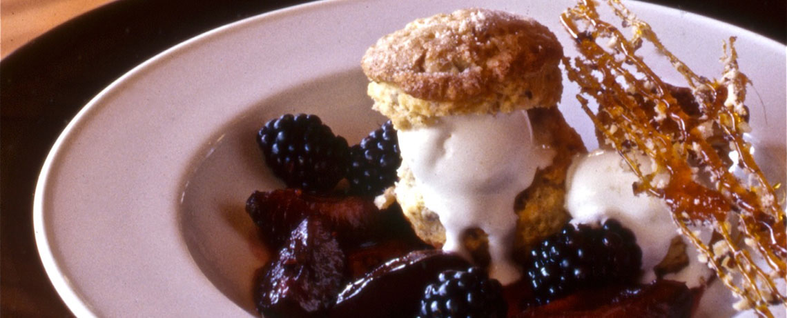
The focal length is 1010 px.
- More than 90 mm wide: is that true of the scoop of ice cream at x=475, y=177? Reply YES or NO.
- NO.
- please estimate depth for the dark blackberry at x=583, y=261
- 252 mm.
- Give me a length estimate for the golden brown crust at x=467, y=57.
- 50 mm.
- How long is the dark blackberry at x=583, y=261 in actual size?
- 29 mm.
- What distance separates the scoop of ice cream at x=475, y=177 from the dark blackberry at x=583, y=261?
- 35 mm.
